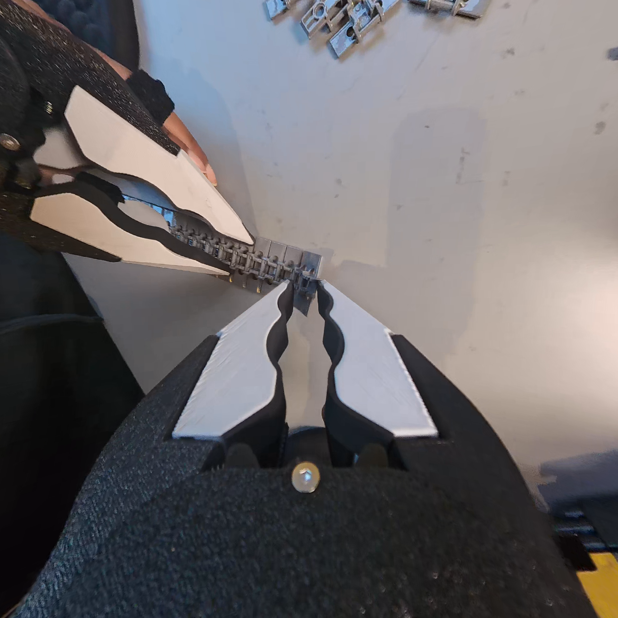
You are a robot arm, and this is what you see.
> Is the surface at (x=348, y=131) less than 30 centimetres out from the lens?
yep
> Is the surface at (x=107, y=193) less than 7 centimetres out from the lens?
nope
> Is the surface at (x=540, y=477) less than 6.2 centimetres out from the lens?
nope
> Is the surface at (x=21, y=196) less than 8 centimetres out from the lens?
nope
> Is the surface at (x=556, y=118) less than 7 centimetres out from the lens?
nope
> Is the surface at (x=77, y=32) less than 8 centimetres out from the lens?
nope
